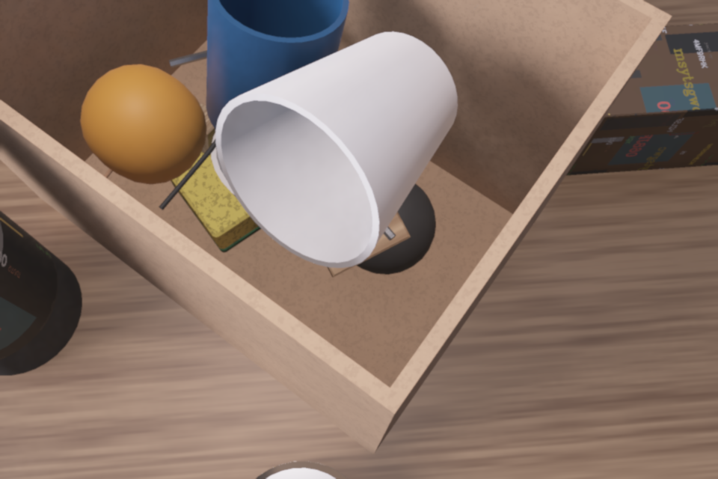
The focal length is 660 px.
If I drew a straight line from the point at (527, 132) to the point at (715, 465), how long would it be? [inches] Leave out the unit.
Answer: 10
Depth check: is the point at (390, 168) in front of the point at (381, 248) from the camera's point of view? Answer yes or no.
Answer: Yes
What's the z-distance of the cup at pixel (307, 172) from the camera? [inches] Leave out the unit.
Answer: 13
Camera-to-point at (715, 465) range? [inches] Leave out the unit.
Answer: 17
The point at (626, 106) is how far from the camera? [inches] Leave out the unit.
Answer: 16
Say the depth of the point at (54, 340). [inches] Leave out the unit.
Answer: 17
